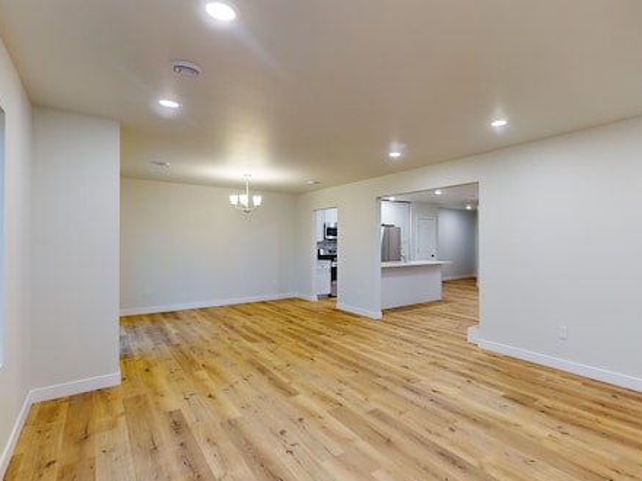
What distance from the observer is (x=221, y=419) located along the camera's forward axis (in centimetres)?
290

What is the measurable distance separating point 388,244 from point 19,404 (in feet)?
22.7

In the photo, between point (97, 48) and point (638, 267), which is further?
point (638, 267)

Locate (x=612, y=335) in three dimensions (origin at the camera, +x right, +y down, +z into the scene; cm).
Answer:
(277, 91, 310)

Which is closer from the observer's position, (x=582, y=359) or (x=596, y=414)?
(x=596, y=414)

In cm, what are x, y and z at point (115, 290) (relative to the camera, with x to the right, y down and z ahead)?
(-186, 47, 367)

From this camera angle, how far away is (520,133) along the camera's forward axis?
3.51m

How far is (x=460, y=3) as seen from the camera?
1629mm

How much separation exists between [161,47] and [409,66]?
1480 mm

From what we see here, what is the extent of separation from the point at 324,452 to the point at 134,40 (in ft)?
8.86

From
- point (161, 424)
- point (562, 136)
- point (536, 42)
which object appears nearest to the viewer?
point (536, 42)

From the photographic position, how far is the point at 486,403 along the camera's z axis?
2874 mm

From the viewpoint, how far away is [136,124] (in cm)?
374

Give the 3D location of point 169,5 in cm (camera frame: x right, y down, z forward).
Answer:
(-69, -111, 182)

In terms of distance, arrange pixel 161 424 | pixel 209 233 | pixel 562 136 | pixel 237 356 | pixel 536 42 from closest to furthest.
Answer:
pixel 536 42, pixel 161 424, pixel 562 136, pixel 237 356, pixel 209 233

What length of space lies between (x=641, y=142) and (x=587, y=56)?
62.1 inches

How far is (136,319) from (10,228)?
4.40 m

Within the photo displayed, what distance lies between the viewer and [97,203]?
11.7ft

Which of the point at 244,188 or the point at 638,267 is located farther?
the point at 244,188

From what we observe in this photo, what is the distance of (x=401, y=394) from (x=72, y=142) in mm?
3638

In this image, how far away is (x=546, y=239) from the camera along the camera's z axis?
3.65 meters

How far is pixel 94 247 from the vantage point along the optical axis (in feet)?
11.7

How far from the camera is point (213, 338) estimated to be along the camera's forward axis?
17.1ft
